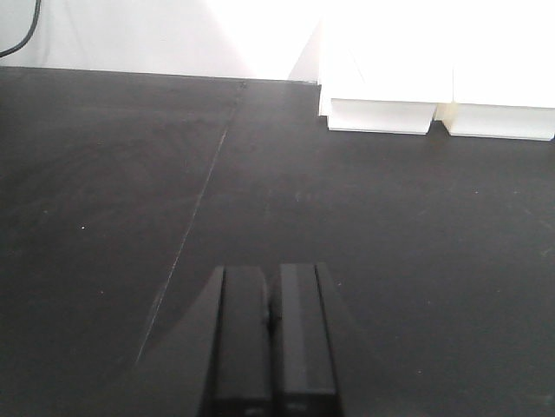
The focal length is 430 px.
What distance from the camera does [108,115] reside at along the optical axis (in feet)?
1.977

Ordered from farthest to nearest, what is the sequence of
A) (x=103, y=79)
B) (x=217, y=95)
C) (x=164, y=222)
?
1. (x=103, y=79)
2. (x=217, y=95)
3. (x=164, y=222)

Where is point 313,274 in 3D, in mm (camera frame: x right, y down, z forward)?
(11, 21, 105)

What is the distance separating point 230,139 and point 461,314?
33.9 cm

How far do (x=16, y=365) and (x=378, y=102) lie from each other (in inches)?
17.97

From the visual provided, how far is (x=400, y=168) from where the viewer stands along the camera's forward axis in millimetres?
487

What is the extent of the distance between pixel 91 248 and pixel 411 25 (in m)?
0.508

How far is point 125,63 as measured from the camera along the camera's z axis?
771 millimetres

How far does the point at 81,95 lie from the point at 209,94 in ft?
0.633

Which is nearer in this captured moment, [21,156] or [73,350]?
[73,350]

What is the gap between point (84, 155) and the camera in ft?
1.645

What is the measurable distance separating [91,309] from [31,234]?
117 mm

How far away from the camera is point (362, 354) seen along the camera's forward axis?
7.7 centimetres

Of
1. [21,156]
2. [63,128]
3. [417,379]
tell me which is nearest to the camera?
[417,379]

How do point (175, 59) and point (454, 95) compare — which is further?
point (175, 59)

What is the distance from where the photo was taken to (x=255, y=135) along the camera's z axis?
0.561 metres

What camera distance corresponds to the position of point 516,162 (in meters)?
0.509

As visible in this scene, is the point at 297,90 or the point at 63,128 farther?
the point at 297,90

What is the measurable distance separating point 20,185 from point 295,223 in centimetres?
28.5

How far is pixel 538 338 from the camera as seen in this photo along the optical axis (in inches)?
11.57

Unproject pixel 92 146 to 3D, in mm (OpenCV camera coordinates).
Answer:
(-214, -52, 522)

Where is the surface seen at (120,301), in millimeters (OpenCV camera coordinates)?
(-108, 82, 315)

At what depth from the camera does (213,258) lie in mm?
356
